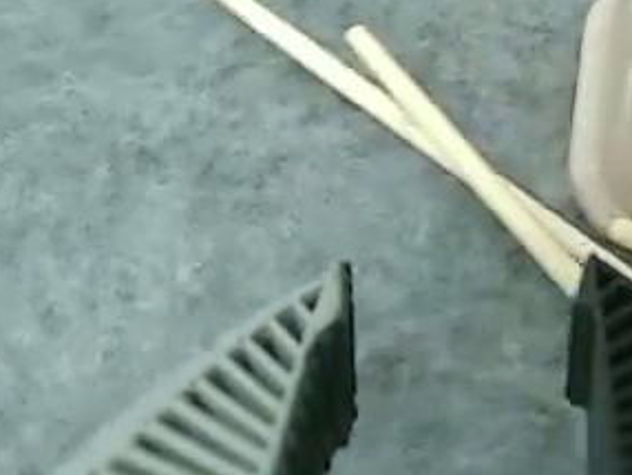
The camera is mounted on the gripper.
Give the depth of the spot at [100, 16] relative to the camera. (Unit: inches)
The spot at [100, 16] sits about 8.4 in away.
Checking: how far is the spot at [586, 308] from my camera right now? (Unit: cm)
I'd say 12.4 cm.
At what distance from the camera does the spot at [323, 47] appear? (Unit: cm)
21.1 cm.
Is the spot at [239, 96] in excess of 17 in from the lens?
No
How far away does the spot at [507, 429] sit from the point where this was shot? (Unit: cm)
Roughly 18.6 cm.
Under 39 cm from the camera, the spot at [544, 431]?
Yes
